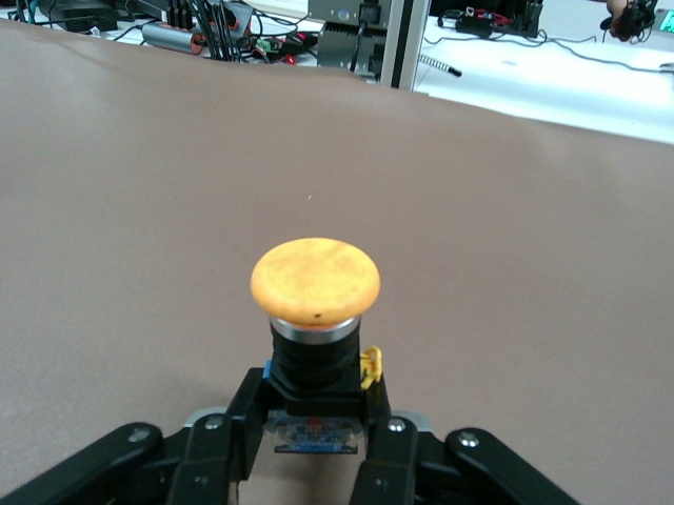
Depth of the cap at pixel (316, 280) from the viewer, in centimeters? I'd estimate 11.5cm.
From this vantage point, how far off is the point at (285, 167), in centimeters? Estimated at 35.7cm.
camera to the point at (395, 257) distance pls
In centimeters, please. Close to 27.4cm.
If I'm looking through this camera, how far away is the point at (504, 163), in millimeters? Its depth is about 398mm.
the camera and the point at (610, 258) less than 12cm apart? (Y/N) N
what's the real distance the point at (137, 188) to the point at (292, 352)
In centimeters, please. Straight line: 25.4cm.
